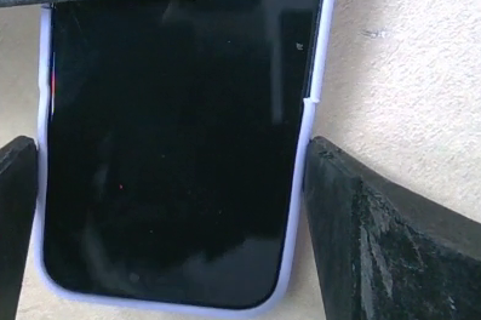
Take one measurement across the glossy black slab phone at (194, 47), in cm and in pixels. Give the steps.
Physical size ≈ 7.5 cm
Edge pixels: (41, 37), (324, 57)
Apparent size = √((324 - 41)² + (57 - 37)²) = 284 px
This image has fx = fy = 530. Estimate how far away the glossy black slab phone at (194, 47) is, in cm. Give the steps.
Depth = focal length × physical size / apparent size = 530 × 7.5 / 284 = 14.0 cm
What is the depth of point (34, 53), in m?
0.21
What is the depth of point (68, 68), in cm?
14.2
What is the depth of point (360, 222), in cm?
10.1
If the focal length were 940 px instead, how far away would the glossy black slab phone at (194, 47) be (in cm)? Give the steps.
Depth = focal length × physical size / apparent size = 940 × 7.5 / 284 = 24.8 cm
